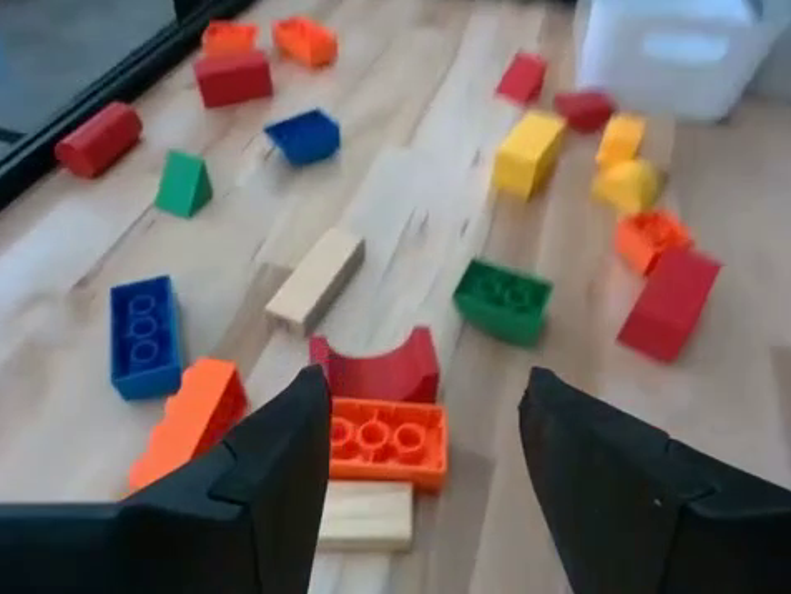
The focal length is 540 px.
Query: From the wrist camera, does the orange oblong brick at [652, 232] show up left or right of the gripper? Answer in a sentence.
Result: The orange oblong brick at [652, 232] is positioned to the gripper's right.
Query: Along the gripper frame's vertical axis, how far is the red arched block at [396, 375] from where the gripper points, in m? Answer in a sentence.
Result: The up/down offset of the red arched block at [396, 375] from the tool axis, in the gripper's frame, is 0.068 metres down.
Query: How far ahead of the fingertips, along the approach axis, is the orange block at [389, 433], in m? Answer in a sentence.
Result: The forward offset of the orange block at [389, 433] from the gripper's fingertips along the gripper's pointing direction is 0.114 metres.
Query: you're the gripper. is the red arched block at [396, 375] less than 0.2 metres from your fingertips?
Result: yes
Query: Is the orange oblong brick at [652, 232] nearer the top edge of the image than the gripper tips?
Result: Yes.
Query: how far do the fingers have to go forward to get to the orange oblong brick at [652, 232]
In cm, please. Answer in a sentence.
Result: The forward offset of the orange oblong brick at [652, 232] from the gripper's fingertips along the gripper's pointing direction is 22.2 centimetres.
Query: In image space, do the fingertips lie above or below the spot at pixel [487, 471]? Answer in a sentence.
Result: In the photo, the fingertips are above the spot at pixel [487, 471].
